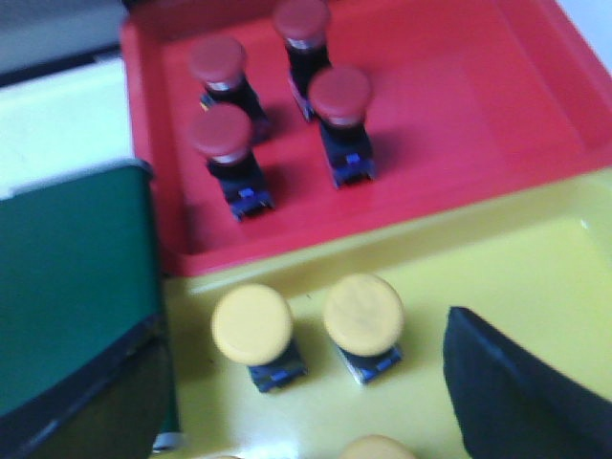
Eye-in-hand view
is the yellow button at pixel (364,310) thinner than 70 millimetres across
(yes/no)
yes
Any idea how far the red button at pixel (217,57) is from the red tray at pixel (491,105)?
around 207 millimetres
i need the depth for the red tray
around 360 millimetres
